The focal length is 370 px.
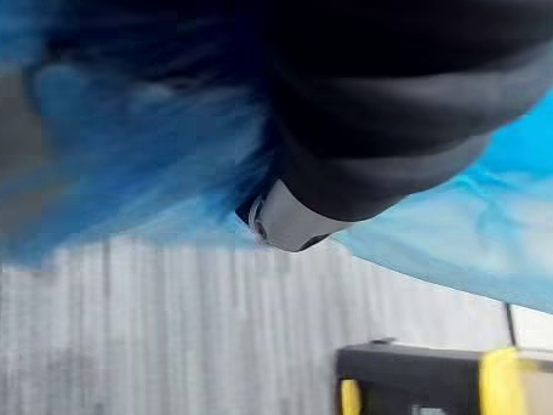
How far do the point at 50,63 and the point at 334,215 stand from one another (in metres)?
0.074

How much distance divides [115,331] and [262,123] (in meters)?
0.687

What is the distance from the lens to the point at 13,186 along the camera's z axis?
8.7 cm

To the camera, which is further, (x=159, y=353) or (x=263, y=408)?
(x=263, y=408)

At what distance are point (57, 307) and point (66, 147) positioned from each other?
0.607 meters

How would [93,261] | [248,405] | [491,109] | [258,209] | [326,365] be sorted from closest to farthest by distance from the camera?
[491,109] < [258,209] < [93,261] < [248,405] < [326,365]

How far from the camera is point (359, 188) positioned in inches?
2.95

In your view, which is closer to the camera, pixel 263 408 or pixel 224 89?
pixel 224 89

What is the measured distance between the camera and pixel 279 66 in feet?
0.200

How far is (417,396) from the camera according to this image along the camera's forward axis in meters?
1.077

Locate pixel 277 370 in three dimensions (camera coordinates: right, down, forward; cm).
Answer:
(-0.2, 44.3, 103.7)

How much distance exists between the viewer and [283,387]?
41.37 inches

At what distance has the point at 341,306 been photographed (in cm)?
137.7

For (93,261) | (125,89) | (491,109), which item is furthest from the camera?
(93,261)

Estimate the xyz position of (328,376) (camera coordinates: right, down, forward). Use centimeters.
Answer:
(16.4, 54.9, 125.6)

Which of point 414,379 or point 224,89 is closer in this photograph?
point 224,89

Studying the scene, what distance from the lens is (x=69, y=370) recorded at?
58.8 cm

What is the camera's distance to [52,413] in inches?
22.18

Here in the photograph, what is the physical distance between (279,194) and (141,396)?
736 millimetres

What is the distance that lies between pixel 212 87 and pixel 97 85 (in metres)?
0.025

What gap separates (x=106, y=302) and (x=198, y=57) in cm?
67.6

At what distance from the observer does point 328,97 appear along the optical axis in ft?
0.188

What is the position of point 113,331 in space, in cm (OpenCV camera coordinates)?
(-29.5, 22.3, 65.4)
